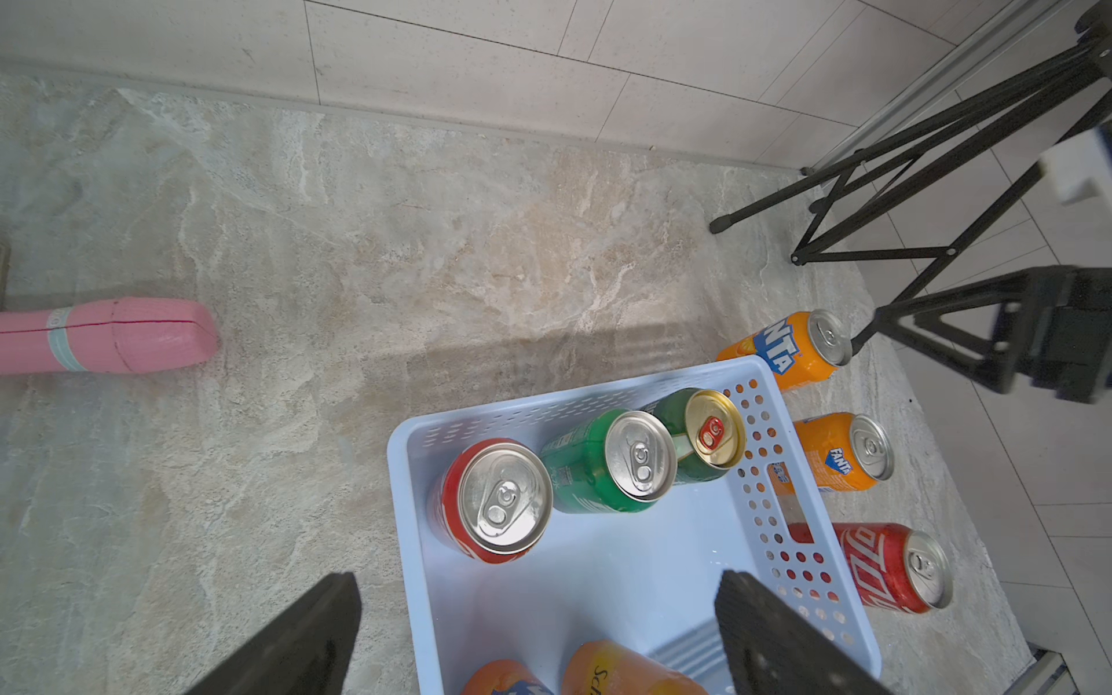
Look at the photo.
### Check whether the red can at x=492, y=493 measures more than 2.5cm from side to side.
Yes

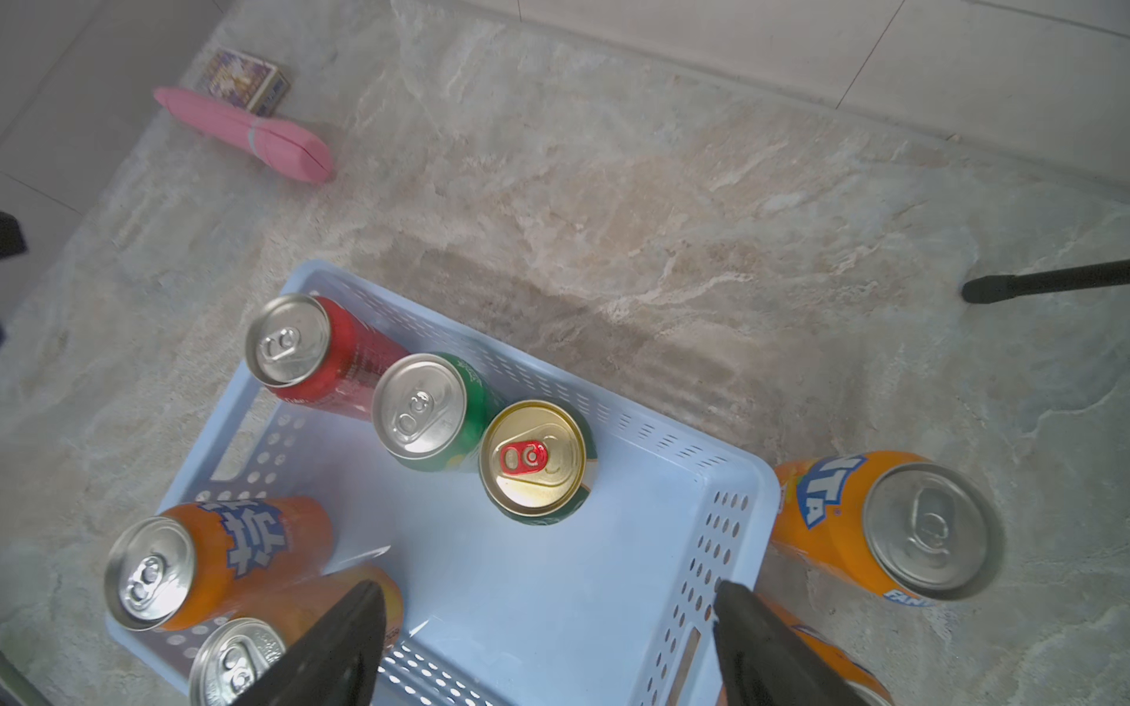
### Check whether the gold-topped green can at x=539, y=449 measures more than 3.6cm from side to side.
Yes

